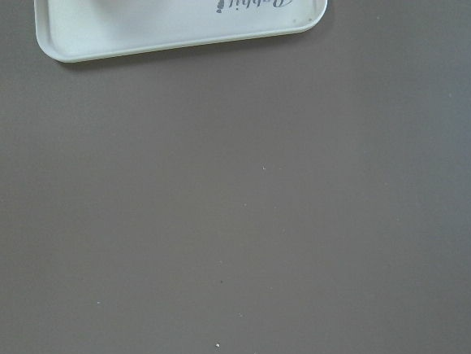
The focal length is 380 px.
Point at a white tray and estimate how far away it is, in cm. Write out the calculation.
Position in the image: (76, 30)
Endpoints: (36, 30), (302, 30)
Size in the image = 302 − 36 = 266 px
Physical size ≈ 28.0 cm
Depth = focal length × physical size ÷ size in the image = 380 × 28.0 ÷ 266 = 40.0 cm
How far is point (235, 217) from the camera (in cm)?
38.4
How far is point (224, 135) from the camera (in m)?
0.392
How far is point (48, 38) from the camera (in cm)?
39.7
